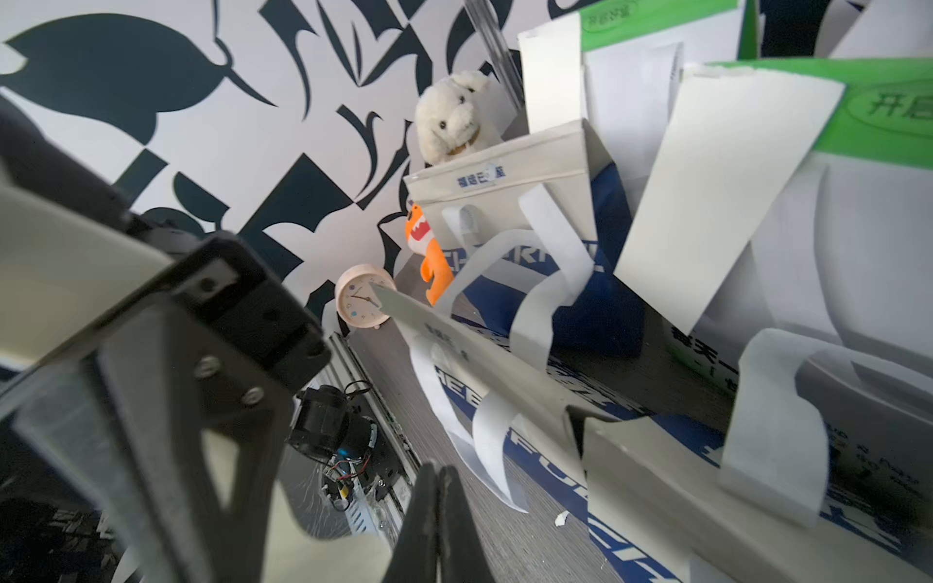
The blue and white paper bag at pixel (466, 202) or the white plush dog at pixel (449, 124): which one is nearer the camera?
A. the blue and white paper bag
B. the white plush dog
A
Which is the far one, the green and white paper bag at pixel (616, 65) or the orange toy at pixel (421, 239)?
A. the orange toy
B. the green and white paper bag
A
